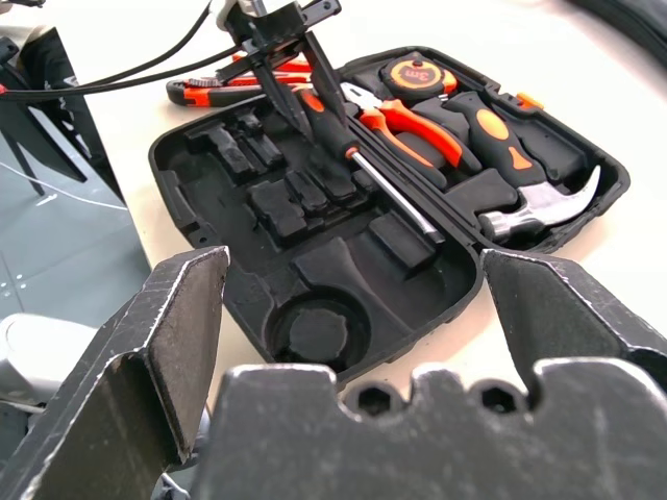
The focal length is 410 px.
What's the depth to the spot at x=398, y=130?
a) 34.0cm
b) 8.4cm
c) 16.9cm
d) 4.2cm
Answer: a
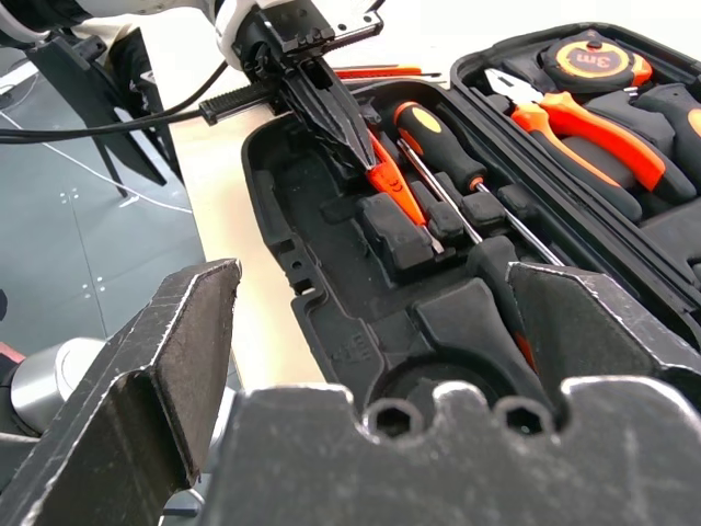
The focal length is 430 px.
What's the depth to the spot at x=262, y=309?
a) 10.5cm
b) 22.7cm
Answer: b
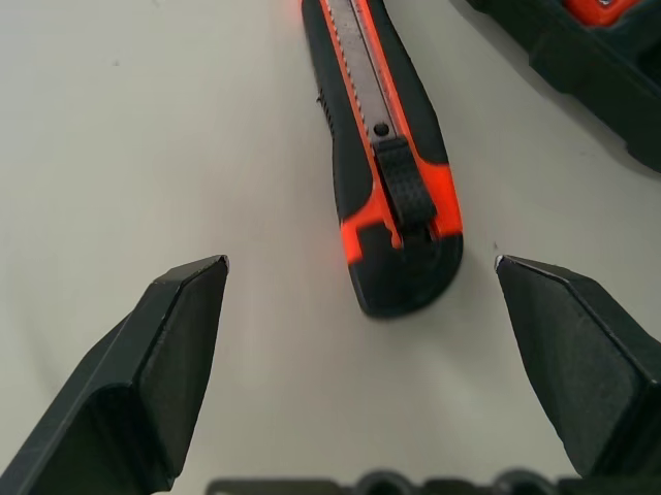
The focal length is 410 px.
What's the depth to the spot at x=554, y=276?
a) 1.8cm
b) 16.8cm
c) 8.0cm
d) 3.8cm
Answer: c
